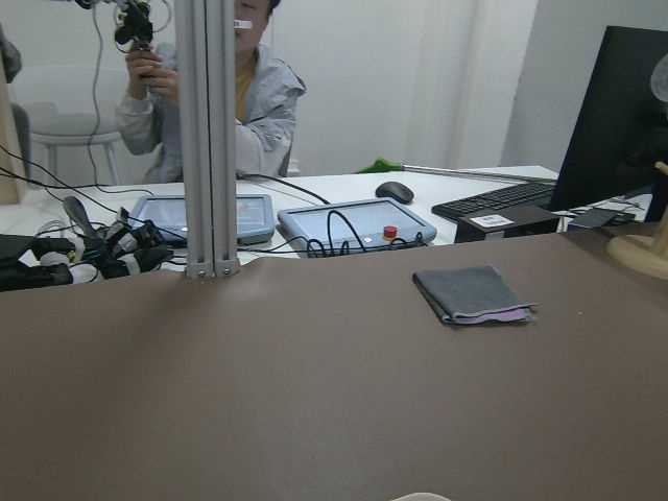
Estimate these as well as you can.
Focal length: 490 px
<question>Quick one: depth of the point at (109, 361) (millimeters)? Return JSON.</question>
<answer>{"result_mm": 500}</answer>
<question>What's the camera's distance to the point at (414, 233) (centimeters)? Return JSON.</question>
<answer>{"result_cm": 89.5}</answer>
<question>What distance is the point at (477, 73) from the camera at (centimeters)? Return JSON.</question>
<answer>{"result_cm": 215.9}</answer>
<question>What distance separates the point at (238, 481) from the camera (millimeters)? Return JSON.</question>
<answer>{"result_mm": 396}</answer>
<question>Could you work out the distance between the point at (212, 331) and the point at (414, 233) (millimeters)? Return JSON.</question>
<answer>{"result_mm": 466}</answer>
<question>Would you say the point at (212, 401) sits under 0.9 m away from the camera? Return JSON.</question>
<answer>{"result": true}</answer>
